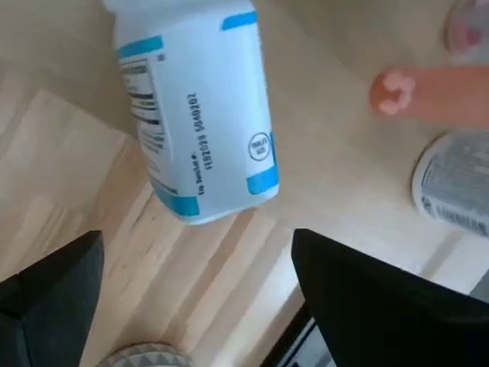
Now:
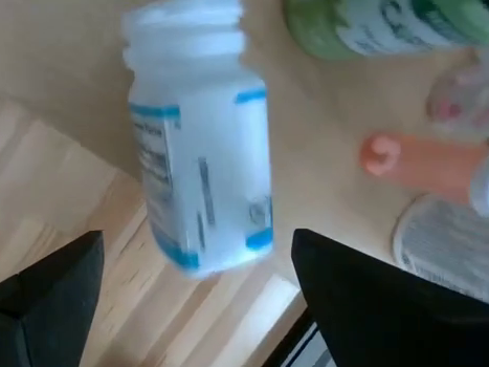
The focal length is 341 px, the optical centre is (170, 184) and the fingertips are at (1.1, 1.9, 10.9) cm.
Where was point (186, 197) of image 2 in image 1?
[180, 139]
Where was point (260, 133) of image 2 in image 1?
[253, 62]
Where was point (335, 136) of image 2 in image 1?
[341, 77]
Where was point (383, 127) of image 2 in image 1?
[394, 61]
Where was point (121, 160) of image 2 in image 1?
[124, 123]
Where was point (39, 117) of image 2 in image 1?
[39, 87]
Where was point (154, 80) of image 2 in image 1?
[134, 15]
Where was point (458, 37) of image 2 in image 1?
out of view
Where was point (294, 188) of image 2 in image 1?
[301, 135]
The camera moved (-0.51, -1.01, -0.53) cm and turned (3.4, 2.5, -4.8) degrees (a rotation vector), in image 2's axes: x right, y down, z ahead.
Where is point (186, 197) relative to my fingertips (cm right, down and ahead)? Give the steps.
Match in image 1: (180, 139)
Lens distortion: small
Without the rotation = (180, 139) rotated by (-3.4, -2.5, 4.8) degrees = (168, 160)
Shift in y = 160 - 197 = -37 px
Pixels from centre = 160 - 184 = -24 px
Depth = (focal length * move down - pixels from centre * move ahead) / shift = (341 * (-1.01) - (-24) * (-0.53)) / (-37) = (-344.41 - 12.72) / (-37) = -357.13 / (-37) = 9.7 cm
Right of the camera = (x - centre x) * depth / focal length = (186 - 170) * 9.7 / 341 = 0.5 cm
Down from the camera = (y - centre y) * depth / focal length = (197 - 184) * 9.7 / 341 = 0.4 cm
From the fingertips = (right, down, depth) - fingertips = (0.5, 0.4, 9.7) - (1.1, 1.9, 10.9) = (-0.6, -1.5, -1.2) cm
Is that point where the fingertips would close? no
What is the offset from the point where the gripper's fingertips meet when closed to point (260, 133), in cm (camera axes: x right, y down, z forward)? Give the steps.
Match in image 1: (253, 62)
Lens distortion: small
Without the rotation = (253, 62) rotated by (-3.4, -2.5, 4.8) degrees = (245, 92)
Shift in y = 92 - 133 = -41 px
Pixels from centre = 92 - 184 = -92 px
Depth = (focal length * move down - pixels from centre * move ahead) / shift = (341 * (-1.01) - (-92) * (-0.53)) / (-41) = (-344.41 - 48.76) / (-41) = -393.17 / (-41) = 9.6 cm
Right of the camera = (x - centre x) * depth / focal length = (260 - 170) * 9.6 / 341 = 2.5 cm
Down from the camera = (y - centre y) * depth / focal length = (133 - 184) * 9.6 / 341 = -1.4 cm
From the fingertips = (right, down, depth) - fingertips = (2.5, -1.4, 9.6) - (1.1, 1.9, 10.9) = (1.4, -3.3, -1.3) cm
Is that point where the fingertips would close? no
